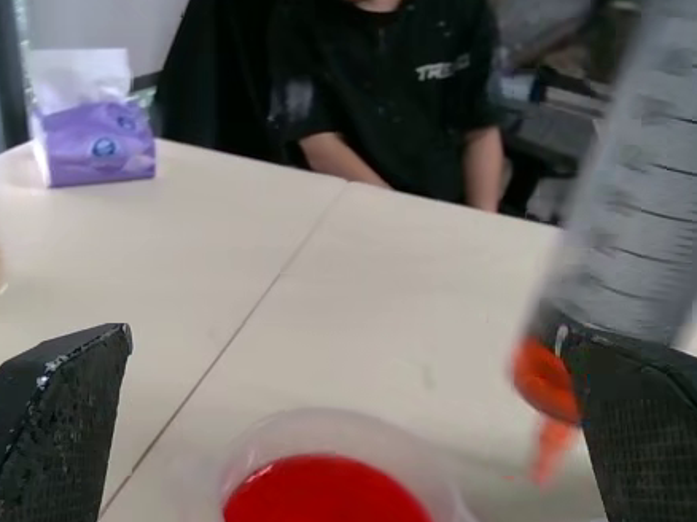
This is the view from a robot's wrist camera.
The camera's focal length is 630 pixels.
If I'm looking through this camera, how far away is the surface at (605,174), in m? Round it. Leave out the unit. 0.20
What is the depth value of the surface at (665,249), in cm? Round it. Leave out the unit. 19
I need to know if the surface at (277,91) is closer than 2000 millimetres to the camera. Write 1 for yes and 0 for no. 1
